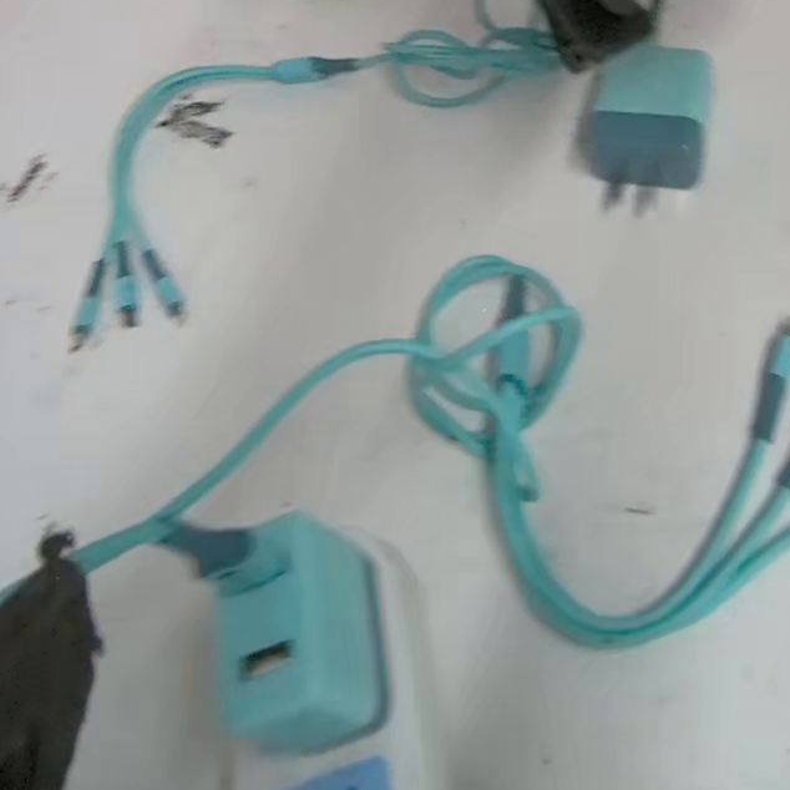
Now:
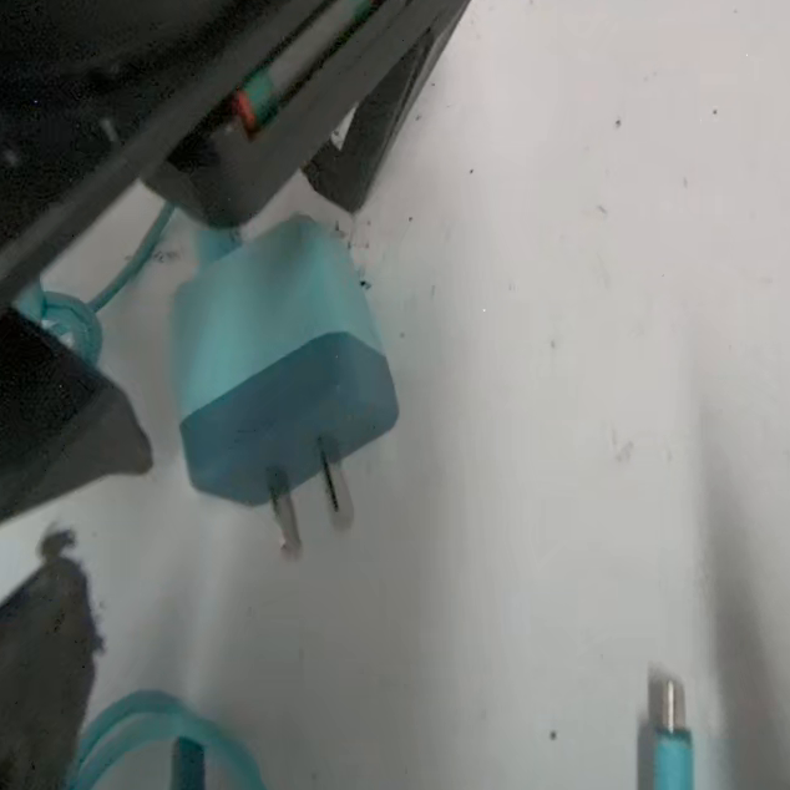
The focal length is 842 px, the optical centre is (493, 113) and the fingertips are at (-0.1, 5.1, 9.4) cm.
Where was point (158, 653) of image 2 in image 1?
[504, 239]
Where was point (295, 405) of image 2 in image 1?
[654, 139]
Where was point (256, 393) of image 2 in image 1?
[635, 122]
